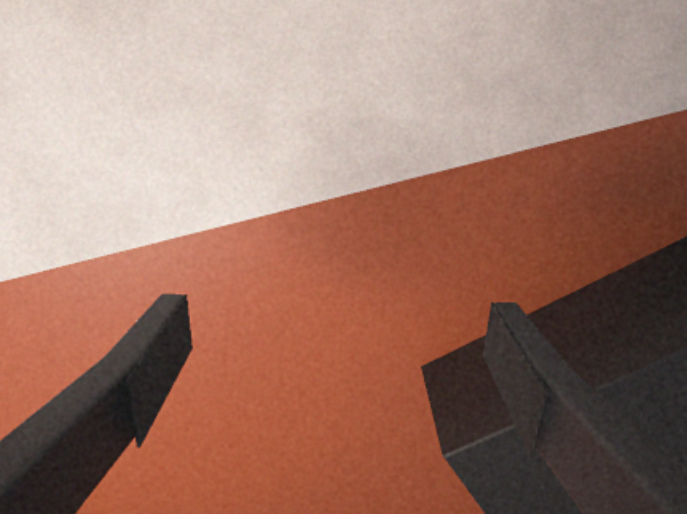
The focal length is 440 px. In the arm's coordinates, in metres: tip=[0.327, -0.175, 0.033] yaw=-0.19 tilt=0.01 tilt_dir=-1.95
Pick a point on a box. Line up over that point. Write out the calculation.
Box: at (660, 366)
Where the gripper would land: (340, 241)
Gap right in the image ≈ 0.109 m
Gap up in the image ≈ -0.021 m
Image right, in the arm's axes = (cos(yaw), sin(yaw)) = (cos(-0.19), sin(-0.19)) = (0.982, -0.189)
Image up, in the arm's axes = (-sin(yaw), cos(yaw)) = (0.189, 0.982)
Move = gap right × image right + gap up × image up = 0.109 × (0.982, -0.189) + (-0.021) × (0.189, 0.982) = (0.103, -0.041) m
Target = tip + move = (0.327, -0.175) + (0.103, -0.041) = (0.430, -0.216) m
Length of the move = √(0.103² + (-0.041)²) = 0.111 m
Lined up before the move (within 0.02 m)? 0.111 ≥ 0.02, so no
